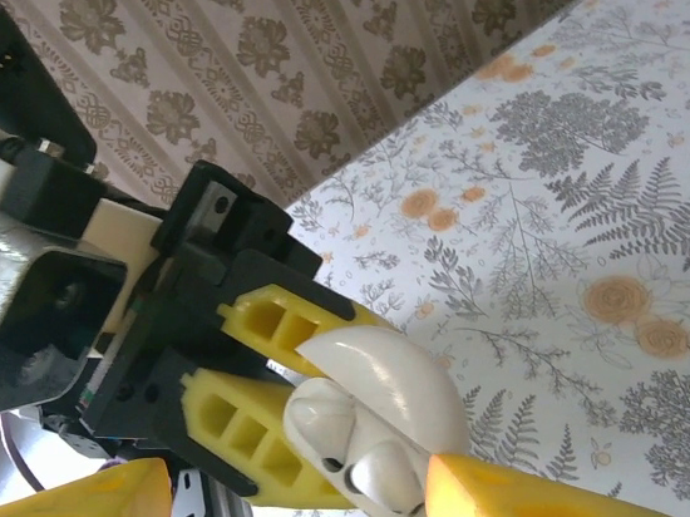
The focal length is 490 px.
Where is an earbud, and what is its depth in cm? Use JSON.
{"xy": [384, 476], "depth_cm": 10.9}
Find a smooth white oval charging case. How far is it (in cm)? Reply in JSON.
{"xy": [387, 409], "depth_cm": 10.1}
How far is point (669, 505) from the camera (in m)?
0.265
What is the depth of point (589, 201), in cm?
40.6
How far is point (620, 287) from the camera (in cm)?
34.9
